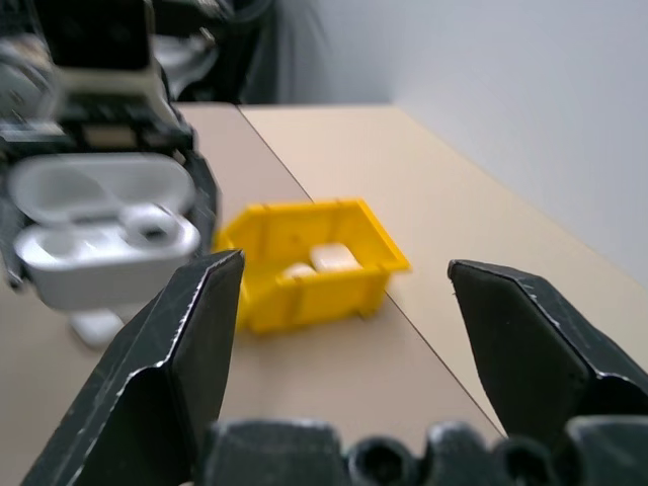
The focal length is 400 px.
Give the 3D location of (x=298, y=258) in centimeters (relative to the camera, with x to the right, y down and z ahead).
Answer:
(-2.4, 1.8, 45.3)

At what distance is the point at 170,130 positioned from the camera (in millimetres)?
171

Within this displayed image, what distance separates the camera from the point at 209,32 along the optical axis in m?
0.17

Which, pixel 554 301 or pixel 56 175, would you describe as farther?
pixel 56 175

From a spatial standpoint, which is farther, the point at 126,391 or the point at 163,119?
the point at 163,119

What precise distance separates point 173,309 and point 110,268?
67 mm

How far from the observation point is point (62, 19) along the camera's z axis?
0.476ft

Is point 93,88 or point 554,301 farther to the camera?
point 93,88

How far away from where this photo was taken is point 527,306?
0.07 meters

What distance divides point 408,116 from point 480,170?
0.22 metres

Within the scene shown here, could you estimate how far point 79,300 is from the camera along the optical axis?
4.89 inches

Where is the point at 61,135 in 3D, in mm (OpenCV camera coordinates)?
(-101, -42, 154)

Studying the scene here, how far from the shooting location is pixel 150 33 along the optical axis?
6.28 inches

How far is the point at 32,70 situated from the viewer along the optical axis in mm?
223

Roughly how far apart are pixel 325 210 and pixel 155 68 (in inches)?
10.62

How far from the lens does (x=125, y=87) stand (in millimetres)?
171

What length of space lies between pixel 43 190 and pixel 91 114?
0.05 m

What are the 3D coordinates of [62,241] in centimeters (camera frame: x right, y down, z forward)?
(-7.8, 0.0, 12.0)

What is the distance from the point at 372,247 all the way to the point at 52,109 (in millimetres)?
323

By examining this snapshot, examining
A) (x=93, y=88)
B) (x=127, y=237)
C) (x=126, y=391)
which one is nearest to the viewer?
(x=126, y=391)

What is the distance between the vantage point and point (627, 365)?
0.06 metres

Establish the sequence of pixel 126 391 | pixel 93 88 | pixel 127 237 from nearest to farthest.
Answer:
pixel 126 391 < pixel 127 237 < pixel 93 88

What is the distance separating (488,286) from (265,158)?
0.60 meters
